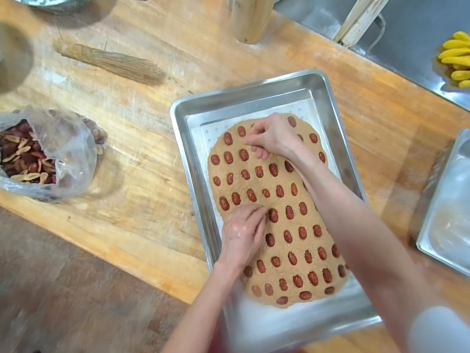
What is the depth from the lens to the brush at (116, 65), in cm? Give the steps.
Edges: (53, 44), (165, 77)
Real size parallel to the image plane ≈ 28.8 cm
Size in the image = √((165 − 53)² + (77 − 44)²) = 117 px
Focal length ≈ 200 px
Depth = focal length × real size / size in the image = 200 × 28.8 / 117 = 49.2 cm
